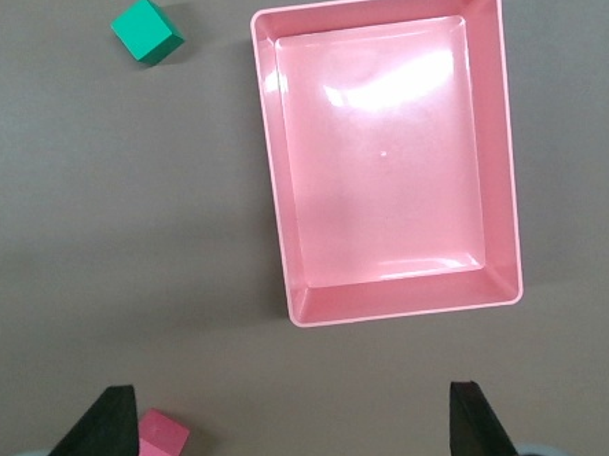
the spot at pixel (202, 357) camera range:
683 mm.
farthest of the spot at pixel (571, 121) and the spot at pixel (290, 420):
The spot at pixel (290, 420).
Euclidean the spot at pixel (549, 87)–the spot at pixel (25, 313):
693 mm.
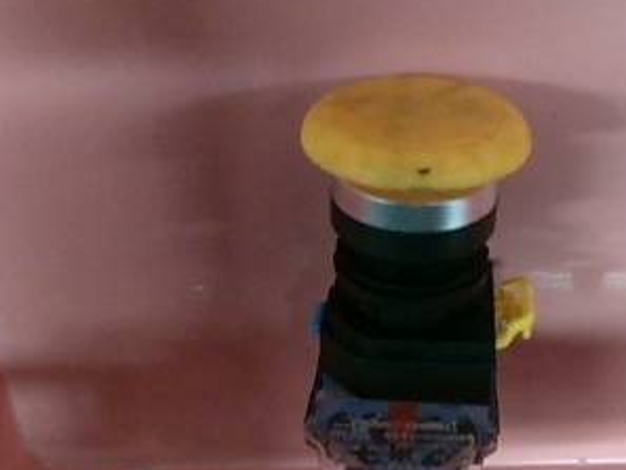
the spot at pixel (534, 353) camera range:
178 mm.
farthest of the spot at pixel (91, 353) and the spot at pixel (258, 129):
The spot at pixel (91, 353).
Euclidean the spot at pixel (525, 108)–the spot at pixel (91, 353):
112 mm.
